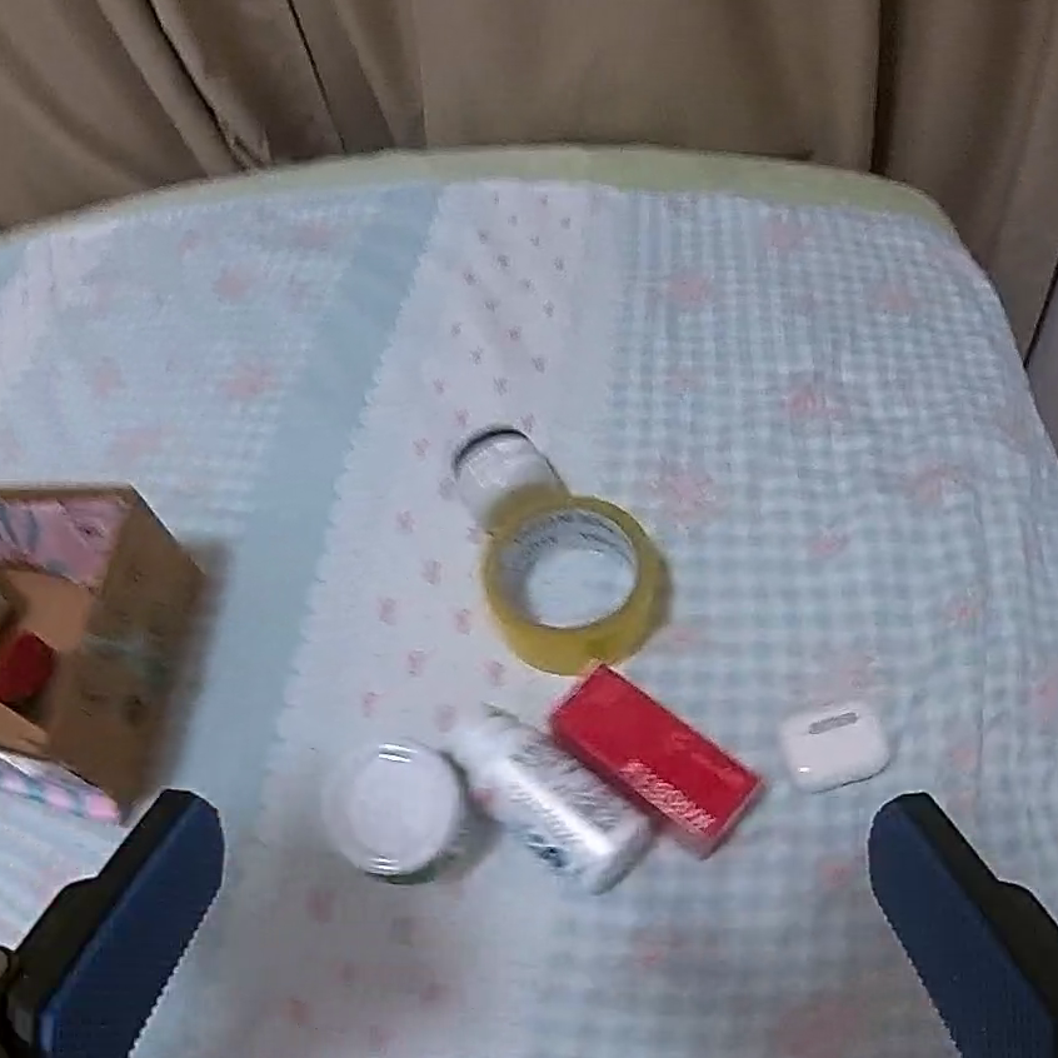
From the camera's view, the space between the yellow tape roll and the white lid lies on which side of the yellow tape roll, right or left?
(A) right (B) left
(B) left
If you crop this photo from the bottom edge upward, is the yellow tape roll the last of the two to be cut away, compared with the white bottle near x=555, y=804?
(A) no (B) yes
(B) yes
